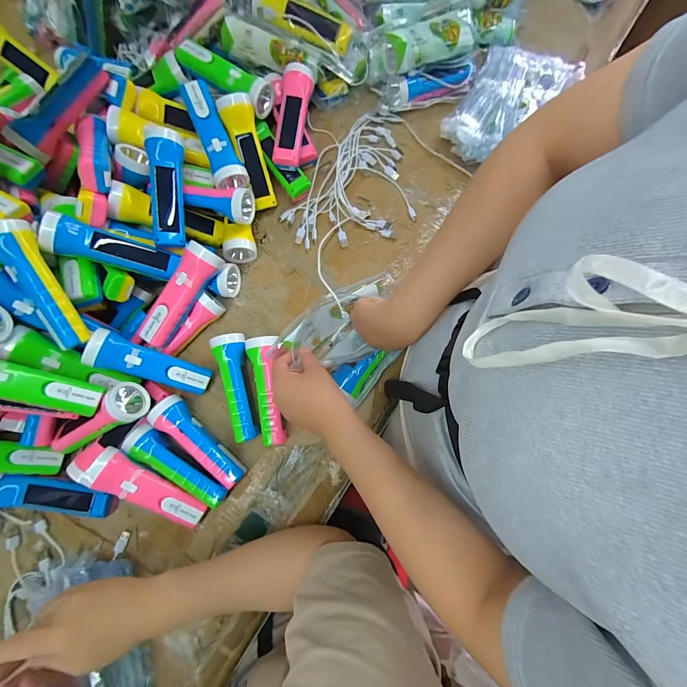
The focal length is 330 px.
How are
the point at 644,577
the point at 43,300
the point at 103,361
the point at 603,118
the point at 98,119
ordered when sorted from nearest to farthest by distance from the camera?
the point at 644,577 → the point at 603,118 → the point at 43,300 → the point at 103,361 → the point at 98,119

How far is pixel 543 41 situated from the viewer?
2.176 feet

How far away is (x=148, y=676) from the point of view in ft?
1.515

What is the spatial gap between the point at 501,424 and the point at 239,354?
0.415 metres

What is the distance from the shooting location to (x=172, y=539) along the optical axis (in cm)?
49.2

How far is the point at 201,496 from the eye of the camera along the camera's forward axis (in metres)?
0.469

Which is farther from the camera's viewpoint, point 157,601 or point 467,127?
point 467,127

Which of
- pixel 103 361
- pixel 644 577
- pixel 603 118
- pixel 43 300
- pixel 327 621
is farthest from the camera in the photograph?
pixel 103 361

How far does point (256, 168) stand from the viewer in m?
0.548

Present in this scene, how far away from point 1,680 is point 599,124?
0.755 meters

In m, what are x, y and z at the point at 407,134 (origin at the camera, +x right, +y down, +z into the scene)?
(0.119, -0.389, 0.613)

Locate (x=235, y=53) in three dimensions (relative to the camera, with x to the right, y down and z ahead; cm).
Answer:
(-18.5, -49.7, 56.3)

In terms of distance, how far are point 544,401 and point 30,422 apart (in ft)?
2.031

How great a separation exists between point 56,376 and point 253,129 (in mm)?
459

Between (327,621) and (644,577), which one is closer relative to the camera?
(644,577)

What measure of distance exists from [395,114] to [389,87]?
42mm

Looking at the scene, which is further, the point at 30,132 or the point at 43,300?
the point at 30,132

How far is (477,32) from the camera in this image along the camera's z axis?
616mm

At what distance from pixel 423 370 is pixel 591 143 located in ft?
0.803

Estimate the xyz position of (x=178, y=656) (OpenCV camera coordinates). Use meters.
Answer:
(-0.233, 0.442, 0.464)

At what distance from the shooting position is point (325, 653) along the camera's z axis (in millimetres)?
298

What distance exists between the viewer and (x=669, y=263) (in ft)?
0.443

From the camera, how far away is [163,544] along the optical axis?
0.489 metres
